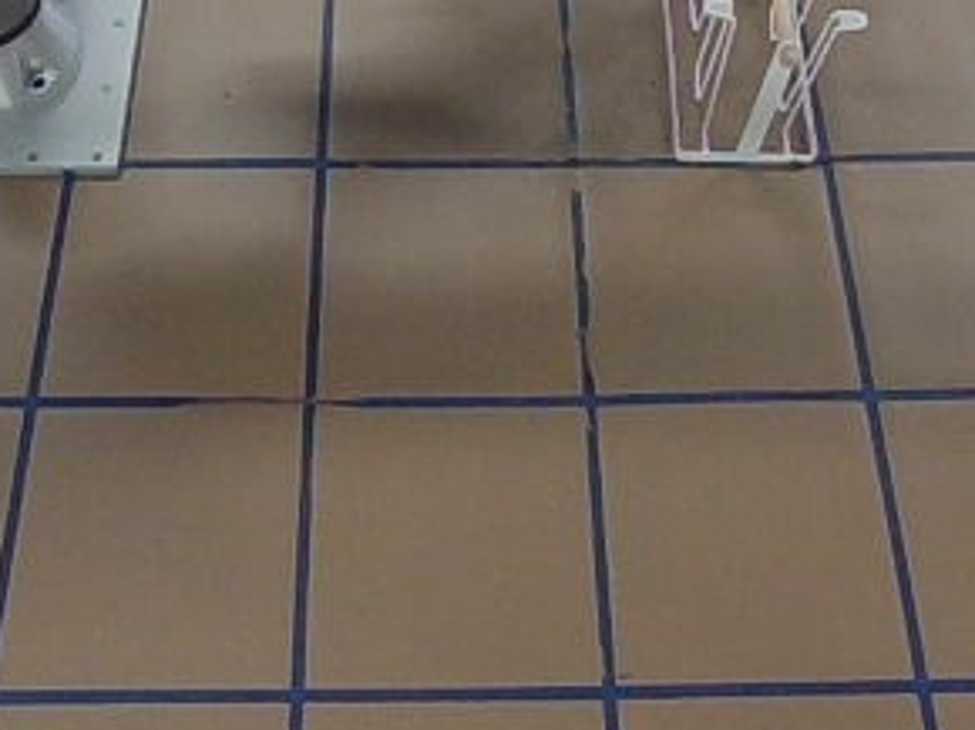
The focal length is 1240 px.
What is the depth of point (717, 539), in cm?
99.9
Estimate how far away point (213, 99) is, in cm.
121.8
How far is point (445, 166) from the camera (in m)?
1.175
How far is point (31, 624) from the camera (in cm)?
97.3
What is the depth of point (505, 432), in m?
1.046
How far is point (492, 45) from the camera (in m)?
1.242
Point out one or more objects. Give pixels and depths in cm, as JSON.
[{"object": "white wire cup rack", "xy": [761, 82], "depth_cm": 107.3}]
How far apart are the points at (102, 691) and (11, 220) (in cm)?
43.6
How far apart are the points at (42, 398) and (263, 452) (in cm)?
19.9
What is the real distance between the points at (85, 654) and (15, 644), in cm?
5.6
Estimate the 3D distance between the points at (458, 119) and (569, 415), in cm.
31.7
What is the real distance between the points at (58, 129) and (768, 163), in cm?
67.3
